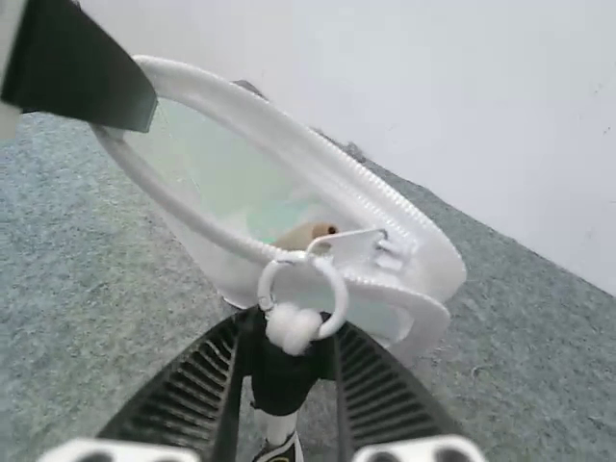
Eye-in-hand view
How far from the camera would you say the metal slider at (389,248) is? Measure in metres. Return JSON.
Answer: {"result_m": 0.127}
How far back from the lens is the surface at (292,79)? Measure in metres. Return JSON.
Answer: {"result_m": 0.598}
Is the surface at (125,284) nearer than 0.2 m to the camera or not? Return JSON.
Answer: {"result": false}
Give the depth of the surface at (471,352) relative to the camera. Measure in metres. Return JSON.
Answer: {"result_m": 0.295}
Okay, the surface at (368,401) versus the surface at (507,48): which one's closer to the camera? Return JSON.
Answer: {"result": "surface at (368,401)"}
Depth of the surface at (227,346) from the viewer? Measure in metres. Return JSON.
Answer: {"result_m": 0.109}
